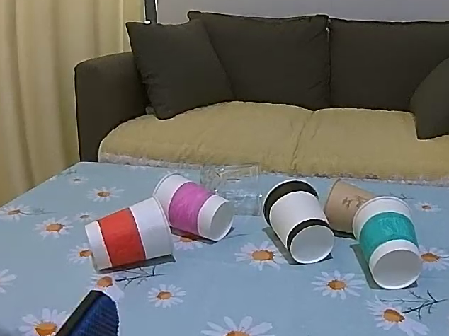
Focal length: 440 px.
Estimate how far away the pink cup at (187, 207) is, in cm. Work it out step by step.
Physical span ≈ 11.1 cm
Edge pixels: (154, 190), (229, 229)
Span in the image = √((229 − 154)² + (229 − 190)²) = 85 px
Distance = focal length × physical span ÷ span in the image = 440 × 11.1 ÷ 85 = 57.5 cm
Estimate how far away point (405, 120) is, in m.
1.340
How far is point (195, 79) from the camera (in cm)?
139.7
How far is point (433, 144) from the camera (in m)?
1.114
